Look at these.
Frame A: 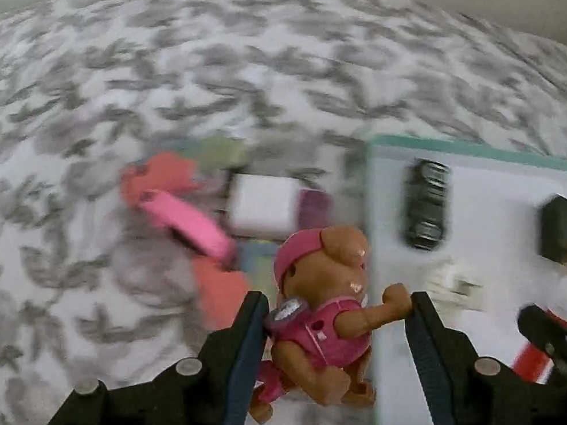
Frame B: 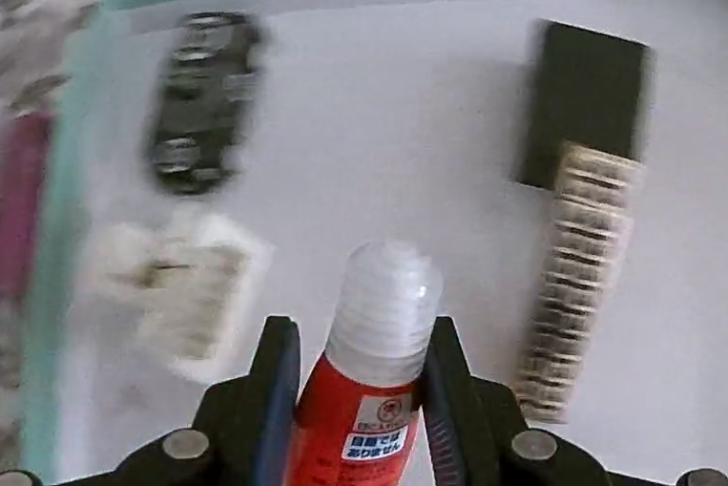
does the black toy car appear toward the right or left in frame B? left
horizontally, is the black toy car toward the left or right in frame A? right
